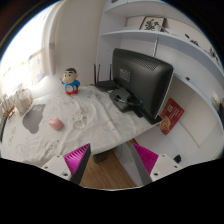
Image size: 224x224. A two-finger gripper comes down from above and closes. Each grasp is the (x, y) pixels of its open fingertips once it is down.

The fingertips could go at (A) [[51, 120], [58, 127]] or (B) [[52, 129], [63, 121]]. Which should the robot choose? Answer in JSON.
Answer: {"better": "B", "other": "too_narrow"}

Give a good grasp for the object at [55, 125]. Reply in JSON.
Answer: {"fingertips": [[50, 128], [60, 120]]}

